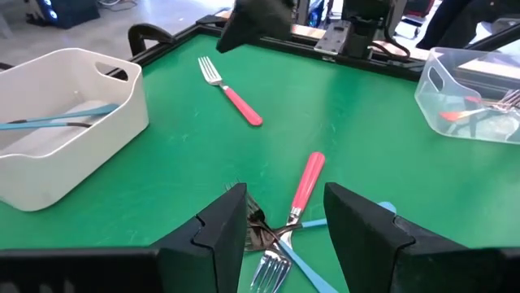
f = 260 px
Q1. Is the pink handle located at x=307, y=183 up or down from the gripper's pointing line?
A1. Down.

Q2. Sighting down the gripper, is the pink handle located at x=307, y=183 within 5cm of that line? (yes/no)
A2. No.

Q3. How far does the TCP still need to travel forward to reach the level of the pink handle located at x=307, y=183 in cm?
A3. Approximately 17.4cm.

